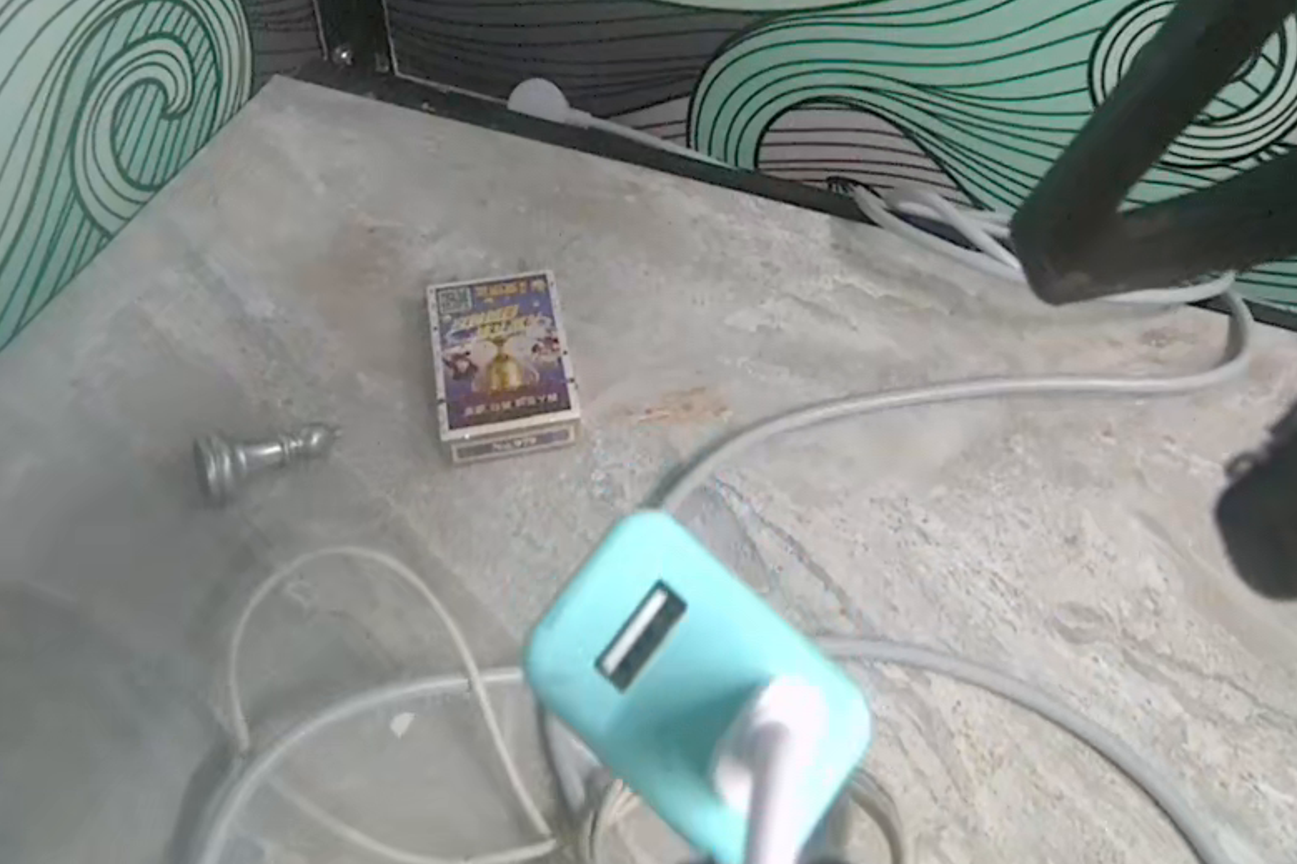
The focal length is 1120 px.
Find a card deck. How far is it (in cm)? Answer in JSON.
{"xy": [501, 370], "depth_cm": 49.8}
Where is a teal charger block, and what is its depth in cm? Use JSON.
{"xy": [696, 718], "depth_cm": 12.9}
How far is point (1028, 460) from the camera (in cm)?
50.5
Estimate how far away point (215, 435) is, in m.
0.487
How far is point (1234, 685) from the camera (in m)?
0.437
